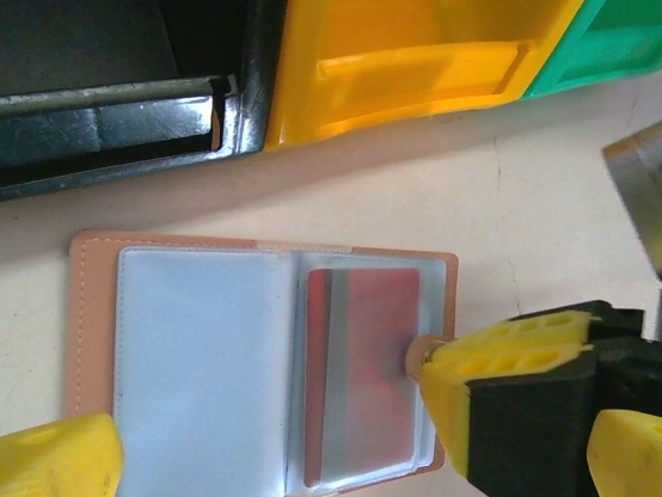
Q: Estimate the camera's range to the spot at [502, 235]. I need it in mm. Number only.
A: 242
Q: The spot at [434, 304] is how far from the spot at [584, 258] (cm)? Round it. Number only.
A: 13
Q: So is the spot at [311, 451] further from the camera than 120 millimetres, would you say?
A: yes
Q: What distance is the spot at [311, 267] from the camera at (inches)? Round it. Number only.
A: 7
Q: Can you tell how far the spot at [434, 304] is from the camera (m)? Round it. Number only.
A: 0.21
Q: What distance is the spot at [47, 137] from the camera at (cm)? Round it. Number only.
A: 11
